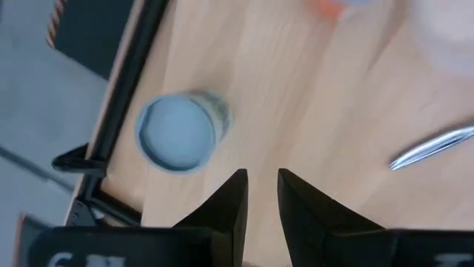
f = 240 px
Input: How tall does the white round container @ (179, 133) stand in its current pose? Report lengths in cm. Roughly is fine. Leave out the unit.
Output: 8
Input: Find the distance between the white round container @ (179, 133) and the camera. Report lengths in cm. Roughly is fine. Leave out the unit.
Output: 19
